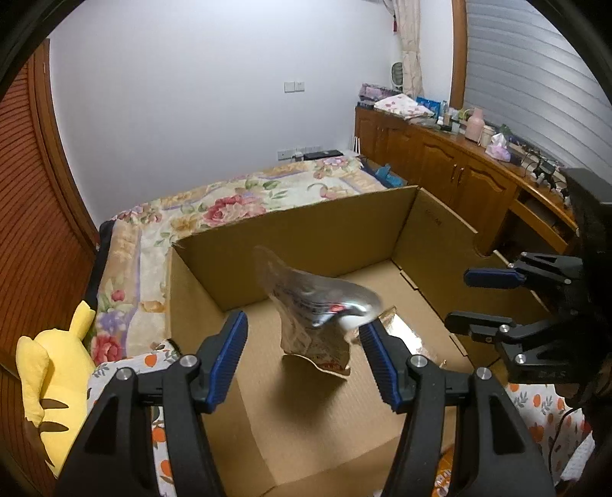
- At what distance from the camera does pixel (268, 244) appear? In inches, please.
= 9.8
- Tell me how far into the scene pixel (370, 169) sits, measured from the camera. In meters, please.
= 1.250
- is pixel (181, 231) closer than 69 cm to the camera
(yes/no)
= no
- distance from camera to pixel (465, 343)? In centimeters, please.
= 22.8
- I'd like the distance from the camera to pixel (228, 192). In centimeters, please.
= 107.0
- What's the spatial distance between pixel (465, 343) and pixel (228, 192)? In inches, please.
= 43.1
